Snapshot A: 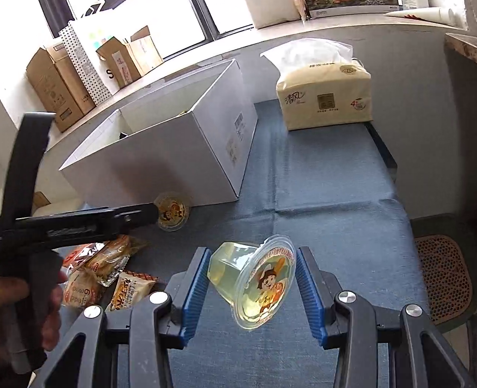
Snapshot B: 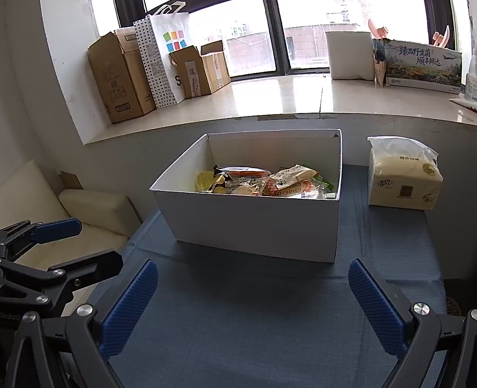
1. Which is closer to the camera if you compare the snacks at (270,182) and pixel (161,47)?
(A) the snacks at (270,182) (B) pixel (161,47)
A
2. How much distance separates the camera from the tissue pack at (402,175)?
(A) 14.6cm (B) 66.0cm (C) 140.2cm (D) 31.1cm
D
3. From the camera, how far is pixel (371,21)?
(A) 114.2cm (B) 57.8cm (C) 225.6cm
B
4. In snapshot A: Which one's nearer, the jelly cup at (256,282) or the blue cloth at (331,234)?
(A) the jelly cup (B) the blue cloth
A
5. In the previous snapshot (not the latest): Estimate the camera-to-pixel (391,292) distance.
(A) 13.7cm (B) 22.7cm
A
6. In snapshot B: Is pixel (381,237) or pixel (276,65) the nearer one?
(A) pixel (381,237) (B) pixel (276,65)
A
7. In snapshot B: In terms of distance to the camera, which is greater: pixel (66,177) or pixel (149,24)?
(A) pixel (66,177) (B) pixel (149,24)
A
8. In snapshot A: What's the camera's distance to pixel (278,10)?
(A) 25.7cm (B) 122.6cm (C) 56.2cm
C
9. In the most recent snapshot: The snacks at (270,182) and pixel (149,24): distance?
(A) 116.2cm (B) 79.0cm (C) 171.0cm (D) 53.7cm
B
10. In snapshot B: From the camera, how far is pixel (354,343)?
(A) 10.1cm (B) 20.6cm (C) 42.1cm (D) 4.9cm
B
